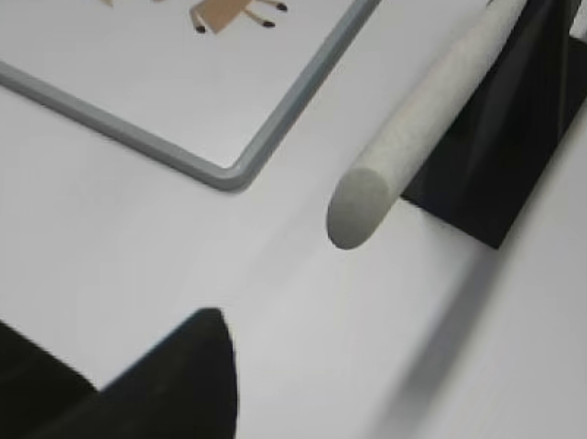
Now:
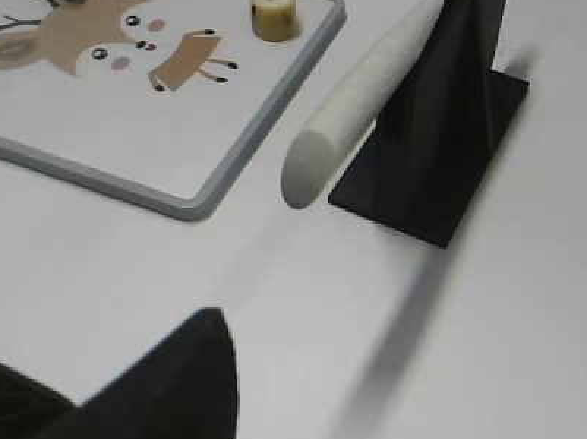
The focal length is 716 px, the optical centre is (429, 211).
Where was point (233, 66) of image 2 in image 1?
[282, 8]
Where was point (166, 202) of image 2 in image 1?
[202, 169]
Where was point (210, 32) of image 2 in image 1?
out of view
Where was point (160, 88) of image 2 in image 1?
[201, 29]
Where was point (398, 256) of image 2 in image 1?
[447, 253]
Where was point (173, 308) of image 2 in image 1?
[203, 289]
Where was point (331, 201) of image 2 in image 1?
hidden
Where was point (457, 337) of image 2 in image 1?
[501, 351]
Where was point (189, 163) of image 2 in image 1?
[228, 122]
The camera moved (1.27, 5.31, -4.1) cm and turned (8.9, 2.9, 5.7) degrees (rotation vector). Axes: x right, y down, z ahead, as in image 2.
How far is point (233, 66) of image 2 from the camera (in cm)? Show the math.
In image 1: (282, 8)
Lens distortion: small
With the camera's turn undone = (282, 8) rotated by (-8.9, -2.9, -5.7) degrees = (235, 139)
Shift in y = 139 - 66 = 73 px
Pixels from centre = 139 - 211 = -72 px
Depth = (focal length * move down - pixels from centre * move ahead) / shift = (716 * 5.31 - (-72) * (-4.1)) / 73 = (3801.96 - 295.2) / 73 = 3506.76 / 73 = 48.0 cm
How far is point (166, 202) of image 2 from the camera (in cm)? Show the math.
In image 1: (202, 169)
Lens distortion: small
With the camera's turn undone = (202, 169) rotated by (-8.9, -2.9, -5.7) degrees = (163, 306)
Shift in y = 306 - 202 = 104 px
Pixels from centre = 306 - 211 = 95 px
Depth = (focal length * move down - pixels from centre * move ahead) / shift = (716 * 5.31 - 95 * (-4.1)) / 104 = (3801.96 - (-389.5)) / 104 = 4191.46 / 104 = 40.3 cm
